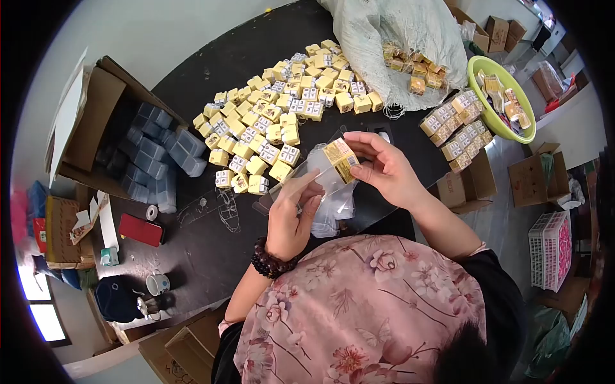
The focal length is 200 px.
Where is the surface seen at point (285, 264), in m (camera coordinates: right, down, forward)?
(-0.040, 0.104, 0.284)

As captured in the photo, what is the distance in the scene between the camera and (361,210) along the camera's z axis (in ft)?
1.572

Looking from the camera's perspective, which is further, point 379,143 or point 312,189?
point 312,189

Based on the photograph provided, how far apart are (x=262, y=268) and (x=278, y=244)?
0.186 feet

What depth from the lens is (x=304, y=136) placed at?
0.528m

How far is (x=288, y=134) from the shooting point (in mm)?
484

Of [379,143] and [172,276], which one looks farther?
[172,276]

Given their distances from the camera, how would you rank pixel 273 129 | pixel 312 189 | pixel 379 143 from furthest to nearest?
pixel 273 129 → pixel 312 189 → pixel 379 143

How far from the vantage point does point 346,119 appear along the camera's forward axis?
539mm

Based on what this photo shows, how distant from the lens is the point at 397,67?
49.9 centimetres

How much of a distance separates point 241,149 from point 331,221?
303mm

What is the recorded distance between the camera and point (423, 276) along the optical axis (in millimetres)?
198

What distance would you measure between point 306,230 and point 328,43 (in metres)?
0.622

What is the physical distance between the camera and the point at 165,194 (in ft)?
1.696

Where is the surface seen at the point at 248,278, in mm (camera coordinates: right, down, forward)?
(-113, 144, 311)

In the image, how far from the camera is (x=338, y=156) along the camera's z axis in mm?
261

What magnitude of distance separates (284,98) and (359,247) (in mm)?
445

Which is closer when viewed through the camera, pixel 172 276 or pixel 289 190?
pixel 289 190

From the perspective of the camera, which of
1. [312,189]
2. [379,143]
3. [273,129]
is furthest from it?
[273,129]

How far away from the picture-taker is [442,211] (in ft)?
0.845

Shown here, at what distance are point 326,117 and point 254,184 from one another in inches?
10.93

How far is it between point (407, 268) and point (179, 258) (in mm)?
664

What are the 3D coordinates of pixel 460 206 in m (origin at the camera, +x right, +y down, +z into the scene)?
(0.719, 0.049, 0.751)
